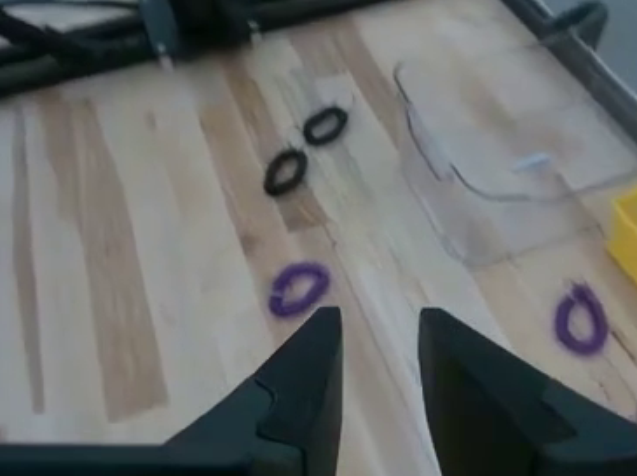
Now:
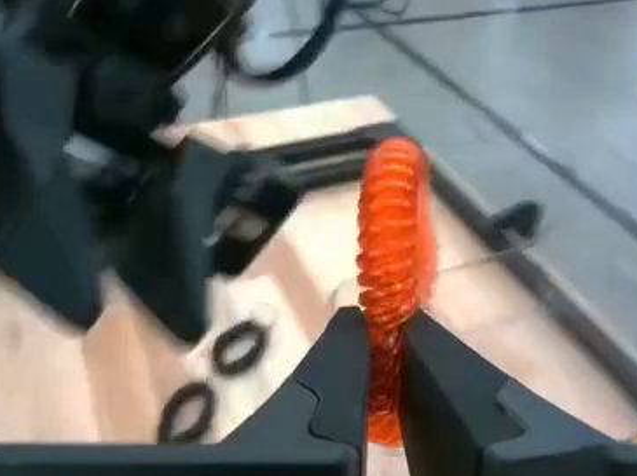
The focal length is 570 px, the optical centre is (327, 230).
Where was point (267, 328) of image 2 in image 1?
[348, 112]
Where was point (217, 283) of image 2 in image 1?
[304, 77]
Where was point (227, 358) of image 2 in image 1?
[316, 133]
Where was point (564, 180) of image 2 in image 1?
out of view
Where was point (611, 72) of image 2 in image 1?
out of view
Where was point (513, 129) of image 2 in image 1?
out of view
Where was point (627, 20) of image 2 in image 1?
out of view
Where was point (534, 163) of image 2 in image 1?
out of view
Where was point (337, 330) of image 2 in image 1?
on the gripper
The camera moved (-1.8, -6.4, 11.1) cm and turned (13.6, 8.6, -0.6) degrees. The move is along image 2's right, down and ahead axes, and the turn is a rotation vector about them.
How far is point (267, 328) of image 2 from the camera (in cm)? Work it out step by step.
Match in image 1: (348, 112)
Lens distortion: small
Corrected for the turn = (348, 112) rotated by (-13.6, -8.6, 0.6) degrees = (263, 249)
Parallax in y = 249 - 328 = -79 px
Pixels from centre = 249 - 230 = 19 px
Depth = (focal length * move down - pixels from centre * move ahead) / parallax = (570 * (-6.4) - 19 * 11.1) / (-79) = (-3648 - 210.9) / (-79) = -3858.9 / (-79) = 48.8 cm
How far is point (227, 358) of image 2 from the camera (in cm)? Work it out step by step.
Match in image 1: (316, 133)
Lens distortion: small
Corrected for the turn = (316, 133) rotated by (-13.6, -8.6, 0.6) degrees = (230, 269)
Parallax in y = 269 - 358 = -89 px
Pixels from centre = 269 - 230 = 39 px
Depth = (focal length * move down - pixels from centre * move ahead) / parallax = (570 * (-6.4) - 39 * 11.1) / (-89) = (-3648 - 432.9) / (-89) = -4080.9 / (-89) = 45.9 cm
